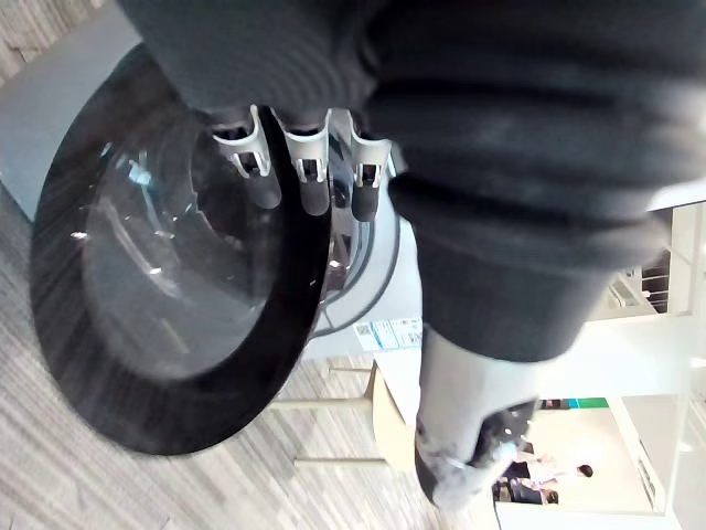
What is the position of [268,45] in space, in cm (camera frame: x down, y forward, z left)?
(-5.3, 7.7, 2.1)

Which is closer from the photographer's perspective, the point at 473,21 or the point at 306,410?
the point at 473,21

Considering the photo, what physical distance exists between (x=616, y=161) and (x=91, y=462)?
805 mm

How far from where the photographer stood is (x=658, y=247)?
0.080 metres

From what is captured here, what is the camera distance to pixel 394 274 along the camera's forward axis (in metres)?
0.417

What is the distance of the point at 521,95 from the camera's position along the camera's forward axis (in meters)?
0.064

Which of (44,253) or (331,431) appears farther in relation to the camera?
(331,431)

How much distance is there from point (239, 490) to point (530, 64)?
1031mm

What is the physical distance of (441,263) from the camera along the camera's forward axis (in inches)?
3.59

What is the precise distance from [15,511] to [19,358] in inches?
8.83

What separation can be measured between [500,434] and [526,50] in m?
0.111

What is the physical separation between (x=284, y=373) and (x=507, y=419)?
15.6 centimetres

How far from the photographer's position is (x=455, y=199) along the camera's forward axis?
0.079 meters

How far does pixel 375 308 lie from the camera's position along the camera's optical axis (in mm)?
454

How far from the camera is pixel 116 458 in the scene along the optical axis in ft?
2.013

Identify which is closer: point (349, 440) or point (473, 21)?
point (473, 21)

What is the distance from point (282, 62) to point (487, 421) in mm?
122

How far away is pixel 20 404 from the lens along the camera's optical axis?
51.0 cm

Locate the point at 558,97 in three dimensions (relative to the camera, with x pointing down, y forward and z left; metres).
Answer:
(-0.033, 0.063, -0.037)

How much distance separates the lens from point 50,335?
21.5 centimetres

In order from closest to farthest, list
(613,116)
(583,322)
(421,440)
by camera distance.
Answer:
(613,116), (583,322), (421,440)

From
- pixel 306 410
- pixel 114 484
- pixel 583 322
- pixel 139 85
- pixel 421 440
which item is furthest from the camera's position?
pixel 306 410

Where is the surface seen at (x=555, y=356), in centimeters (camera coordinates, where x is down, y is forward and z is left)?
(2.3, 9.6, -5.6)
